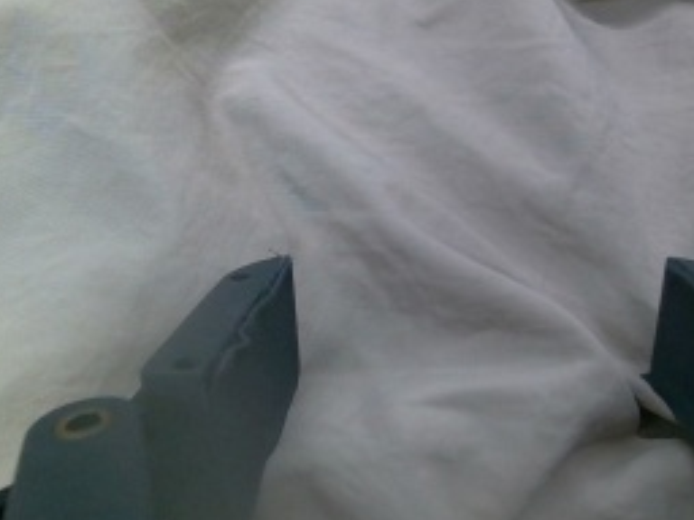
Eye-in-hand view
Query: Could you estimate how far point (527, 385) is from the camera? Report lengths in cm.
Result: 10.1
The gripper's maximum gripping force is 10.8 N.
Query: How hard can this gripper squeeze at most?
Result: Its maximum gripping force is 10.8 N.
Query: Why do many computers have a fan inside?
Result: The fan moves air through the computer to keep its parts from overheating.
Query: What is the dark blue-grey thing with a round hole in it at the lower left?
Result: It looks like one of the gripper's fingers.
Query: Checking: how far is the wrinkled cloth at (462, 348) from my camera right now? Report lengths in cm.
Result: 11.5
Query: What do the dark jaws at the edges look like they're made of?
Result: Dark plastic, it seems
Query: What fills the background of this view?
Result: A wrinkled, pale cloth
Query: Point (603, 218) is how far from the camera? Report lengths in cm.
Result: 12.1
